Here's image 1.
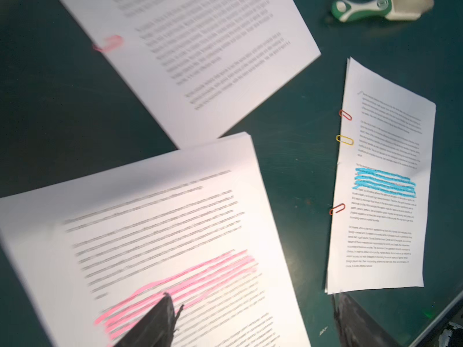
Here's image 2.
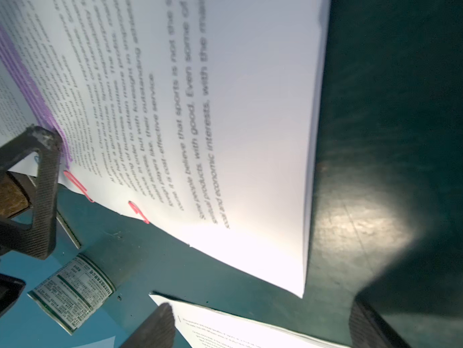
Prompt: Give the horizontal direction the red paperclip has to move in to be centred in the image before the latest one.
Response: right

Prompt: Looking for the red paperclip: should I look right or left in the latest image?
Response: left

